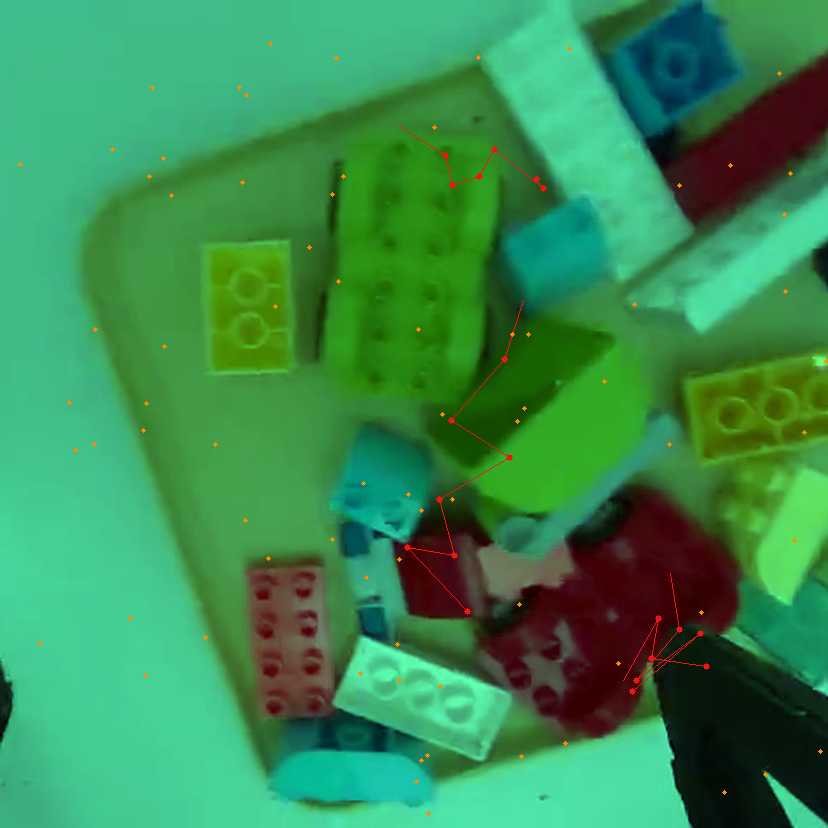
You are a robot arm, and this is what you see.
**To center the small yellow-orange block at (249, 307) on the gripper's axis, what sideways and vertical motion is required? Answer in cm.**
The offset is 3.0 centimetres to the left and 0.1 centimetres up.

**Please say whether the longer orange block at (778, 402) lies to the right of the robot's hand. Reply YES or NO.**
YES

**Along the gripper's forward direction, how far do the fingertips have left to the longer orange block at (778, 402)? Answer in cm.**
15.0 centimetres forward.

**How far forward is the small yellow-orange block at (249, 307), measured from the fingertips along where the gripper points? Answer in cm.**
17.0 centimetres forward.

